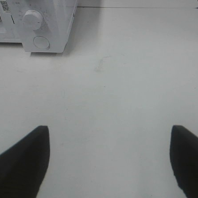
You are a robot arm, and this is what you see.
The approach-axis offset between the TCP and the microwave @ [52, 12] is 0.373 metres.
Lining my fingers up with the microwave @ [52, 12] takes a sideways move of 0.109 metres left.
